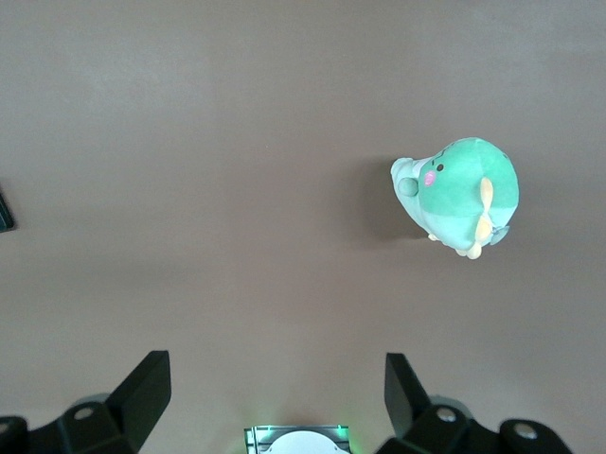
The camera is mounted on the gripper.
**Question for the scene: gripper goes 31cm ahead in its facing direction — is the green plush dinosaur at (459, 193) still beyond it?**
no

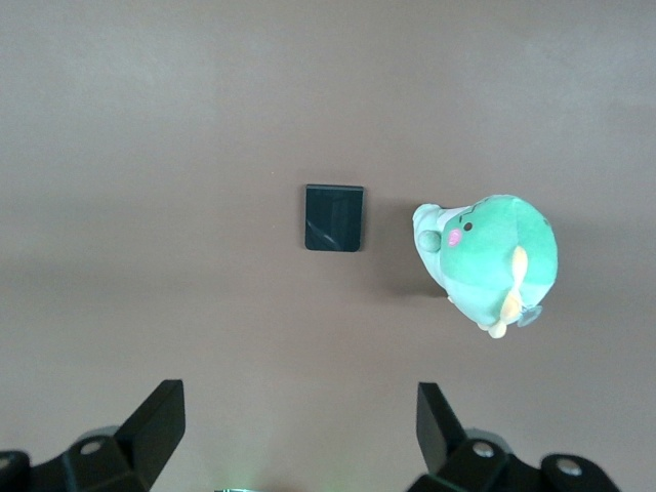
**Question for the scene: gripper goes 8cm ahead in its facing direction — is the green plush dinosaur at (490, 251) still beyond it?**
yes

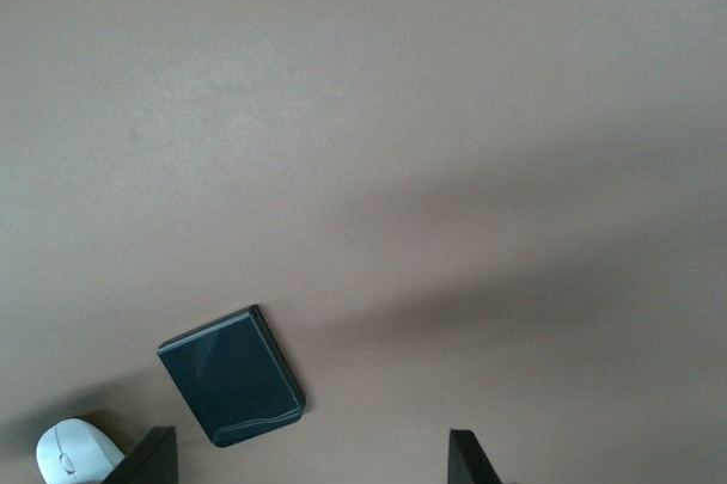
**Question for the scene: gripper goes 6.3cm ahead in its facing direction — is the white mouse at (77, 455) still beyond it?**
yes

